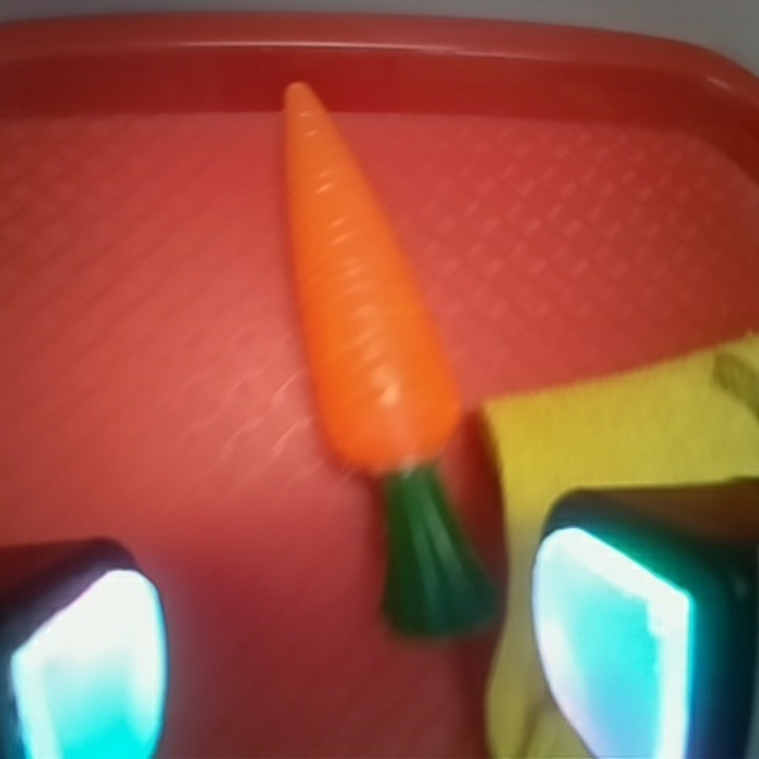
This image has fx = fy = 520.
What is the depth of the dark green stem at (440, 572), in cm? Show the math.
Physical size ≈ 2.8 cm
Edge pixels: (440, 481), (440, 638)
Size in the image = 638 − 481 = 157 px
Distance = focal length × physical size ÷ size in the image = 520 × 2.8 ÷ 157 = 9.3 cm
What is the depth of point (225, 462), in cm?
11.9
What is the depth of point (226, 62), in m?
0.127
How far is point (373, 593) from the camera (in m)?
0.116
